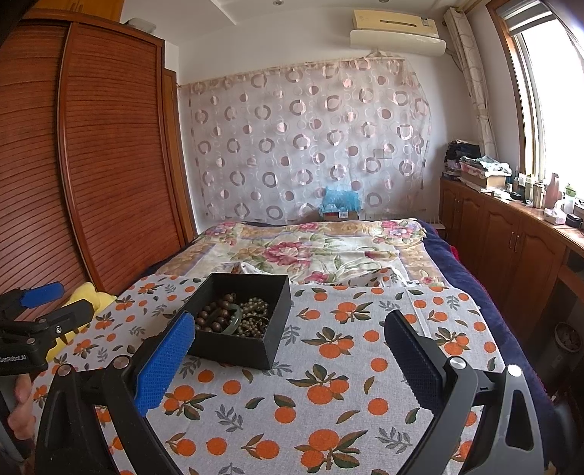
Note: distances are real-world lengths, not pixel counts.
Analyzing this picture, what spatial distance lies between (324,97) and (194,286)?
1958 mm

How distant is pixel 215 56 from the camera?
1760mm

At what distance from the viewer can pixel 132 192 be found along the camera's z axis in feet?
3.187

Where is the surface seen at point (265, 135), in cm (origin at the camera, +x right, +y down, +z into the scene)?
(-24.0, -93.2, 199.1)

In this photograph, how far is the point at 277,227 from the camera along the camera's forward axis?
5.011 ft

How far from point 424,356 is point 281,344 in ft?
0.799

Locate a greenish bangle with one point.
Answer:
[229, 316]

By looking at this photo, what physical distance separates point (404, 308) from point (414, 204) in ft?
6.430

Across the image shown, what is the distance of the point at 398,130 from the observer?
5.790 ft

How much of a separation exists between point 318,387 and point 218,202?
89.83 inches

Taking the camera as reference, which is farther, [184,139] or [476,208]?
[184,139]

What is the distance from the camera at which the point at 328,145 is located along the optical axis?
77.23 inches

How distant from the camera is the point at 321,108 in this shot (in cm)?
183.3

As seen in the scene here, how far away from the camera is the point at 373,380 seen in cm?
21.0

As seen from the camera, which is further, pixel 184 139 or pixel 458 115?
pixel 184 139

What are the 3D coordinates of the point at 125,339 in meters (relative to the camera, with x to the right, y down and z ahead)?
(-0.276, 0.164, 0.287)

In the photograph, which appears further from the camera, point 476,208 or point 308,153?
point 308,153

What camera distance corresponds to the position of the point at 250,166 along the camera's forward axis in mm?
2117
